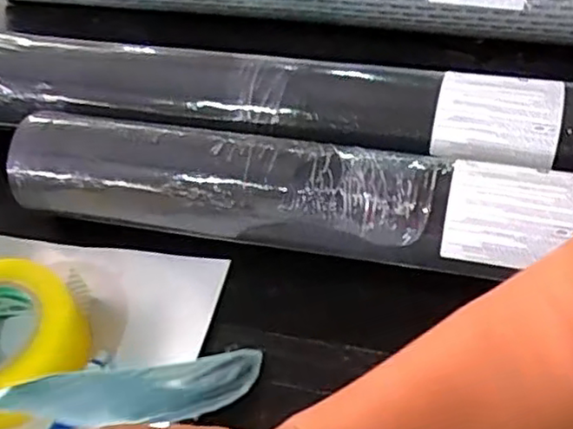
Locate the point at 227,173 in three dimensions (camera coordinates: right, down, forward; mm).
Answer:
(-47, -33, 551)

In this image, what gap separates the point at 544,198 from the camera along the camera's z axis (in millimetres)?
472

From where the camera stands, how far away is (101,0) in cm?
81.1

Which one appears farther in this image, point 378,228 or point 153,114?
point 153,114

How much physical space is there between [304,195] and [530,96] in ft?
0.67

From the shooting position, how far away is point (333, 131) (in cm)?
56.5

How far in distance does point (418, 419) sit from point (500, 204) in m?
0.21

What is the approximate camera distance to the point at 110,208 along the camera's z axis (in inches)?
22.96

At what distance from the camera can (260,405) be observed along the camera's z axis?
0.49 meters

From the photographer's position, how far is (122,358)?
53.2 centimetres

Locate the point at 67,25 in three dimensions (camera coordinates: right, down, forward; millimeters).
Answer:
(-271, -235, 869)

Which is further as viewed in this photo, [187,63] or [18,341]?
[187,63]

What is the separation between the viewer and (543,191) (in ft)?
1.56

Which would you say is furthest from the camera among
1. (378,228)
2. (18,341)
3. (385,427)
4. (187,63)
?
(187,63)

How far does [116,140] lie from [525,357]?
0.39 m

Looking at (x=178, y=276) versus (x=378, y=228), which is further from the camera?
(x=178, y=276)

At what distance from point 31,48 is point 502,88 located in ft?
1.44

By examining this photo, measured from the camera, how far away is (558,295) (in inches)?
12.98

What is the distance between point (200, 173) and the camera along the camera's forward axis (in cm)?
55.9

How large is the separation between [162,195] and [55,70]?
0.597 feet

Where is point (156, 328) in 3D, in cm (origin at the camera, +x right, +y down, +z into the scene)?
(-10.3, 9.2, 54.7)

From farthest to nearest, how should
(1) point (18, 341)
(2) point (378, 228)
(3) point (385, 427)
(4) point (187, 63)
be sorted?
(4) point (187, 63)
(1) point (18, 341)
(2) point (378, 228)
(3) point (385, 427)

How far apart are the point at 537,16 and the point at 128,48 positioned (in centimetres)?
41.0
